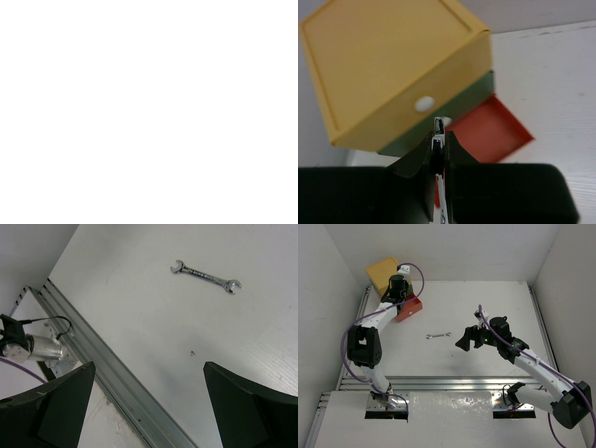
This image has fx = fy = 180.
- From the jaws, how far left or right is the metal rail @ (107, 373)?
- Just about 101 mm left.
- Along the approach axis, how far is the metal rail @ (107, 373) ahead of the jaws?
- Looks like 145 mm.
